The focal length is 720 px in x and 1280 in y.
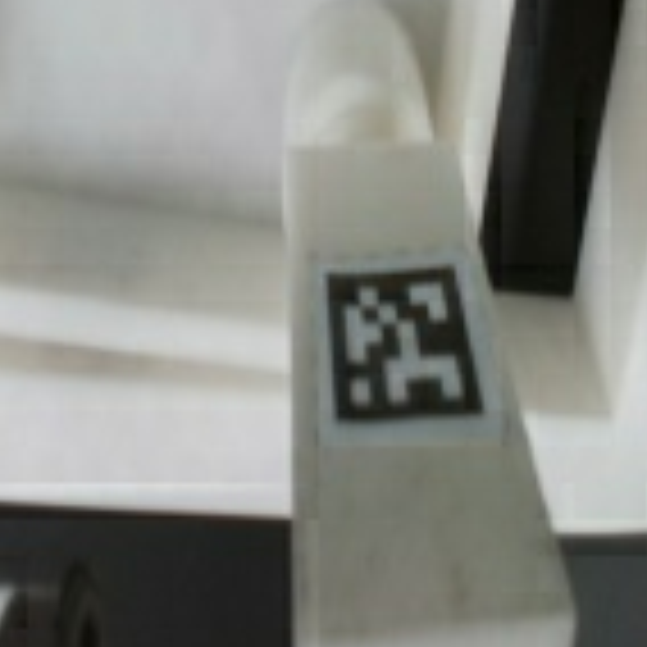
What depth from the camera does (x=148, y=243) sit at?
165mm

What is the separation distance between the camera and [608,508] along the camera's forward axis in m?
0.174

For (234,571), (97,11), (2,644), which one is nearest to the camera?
(2,644)

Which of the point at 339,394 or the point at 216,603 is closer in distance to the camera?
the point at 339,394

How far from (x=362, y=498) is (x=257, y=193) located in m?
0.093

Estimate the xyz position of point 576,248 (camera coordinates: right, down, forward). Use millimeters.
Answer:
(66, -11, 184)

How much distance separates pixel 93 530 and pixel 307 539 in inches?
5.66

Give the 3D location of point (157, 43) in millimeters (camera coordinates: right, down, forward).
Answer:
(-37, -35, 160)

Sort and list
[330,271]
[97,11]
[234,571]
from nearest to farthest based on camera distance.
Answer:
[330,271] → [97,11] → [234,571]

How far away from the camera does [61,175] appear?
16.9 cm

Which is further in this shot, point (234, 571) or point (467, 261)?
point (234, 571)

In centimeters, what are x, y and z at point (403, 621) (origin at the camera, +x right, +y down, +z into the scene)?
(0.9, 1.8, 7.7)

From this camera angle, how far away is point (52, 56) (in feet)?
0.525

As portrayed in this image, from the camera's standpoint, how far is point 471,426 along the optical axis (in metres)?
0.090

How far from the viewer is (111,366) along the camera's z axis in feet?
0.516

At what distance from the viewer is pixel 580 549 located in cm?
22.0

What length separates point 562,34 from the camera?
6.49 inches

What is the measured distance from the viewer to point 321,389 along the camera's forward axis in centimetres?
9.5

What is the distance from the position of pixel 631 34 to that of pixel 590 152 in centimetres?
2.1

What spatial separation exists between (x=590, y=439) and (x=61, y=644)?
12.7 centimetres

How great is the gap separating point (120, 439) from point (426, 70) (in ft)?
0.268

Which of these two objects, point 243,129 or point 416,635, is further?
point 243,129

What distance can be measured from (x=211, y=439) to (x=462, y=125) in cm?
6.8
